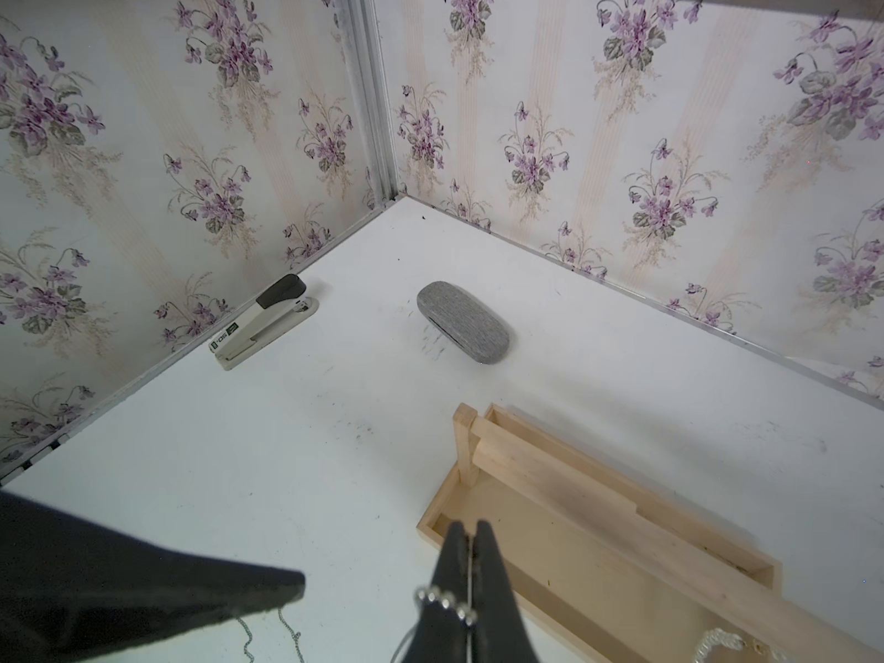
- Ignore everything else; how wide is the grey oval case?
- About 63 millimeters.
- The grey oval case: how long?
- About 158 millimeters.
- How far into the scene is the grey oval case, counting from the camera?
- About 542 millimeters.
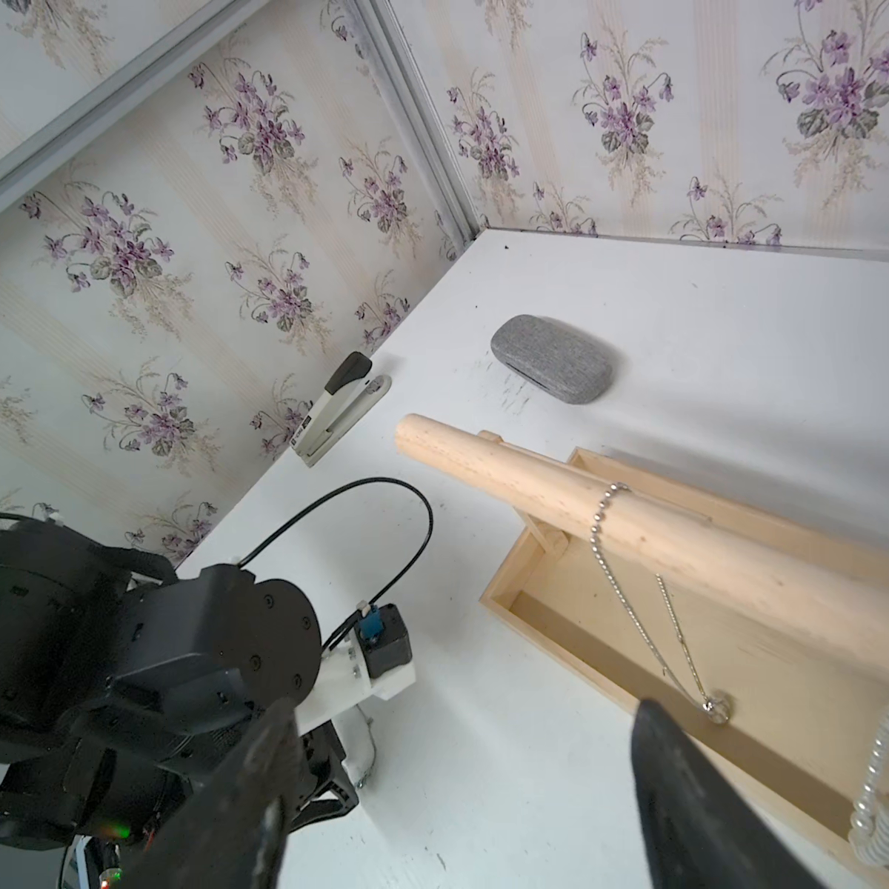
- Ignore everything else; how wide is the grey case?
- About 69 millimeters.
- How far into the scene is the grey case, counting from the camera?
- About 533 millimeters.
